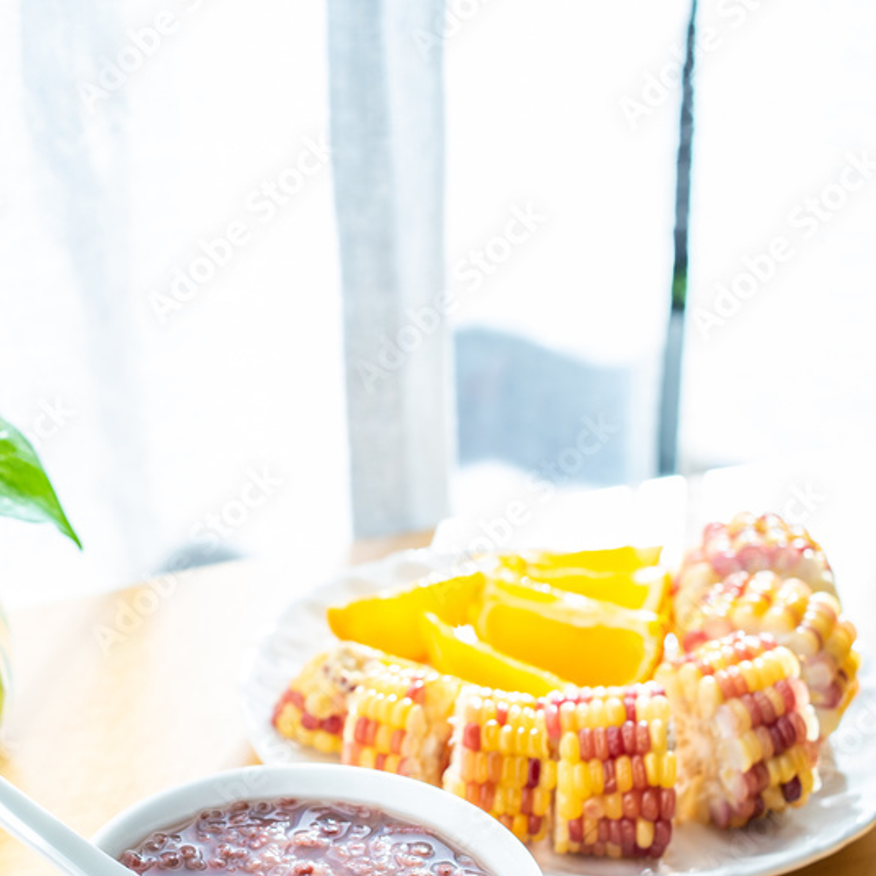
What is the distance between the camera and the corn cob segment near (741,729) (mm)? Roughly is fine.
About 655 millimeters
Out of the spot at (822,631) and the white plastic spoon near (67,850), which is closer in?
The white plastic spoon near (67,850)
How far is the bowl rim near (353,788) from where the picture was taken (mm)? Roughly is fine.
About 611 millimeters
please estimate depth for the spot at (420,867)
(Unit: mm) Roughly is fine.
About 584 millimeters
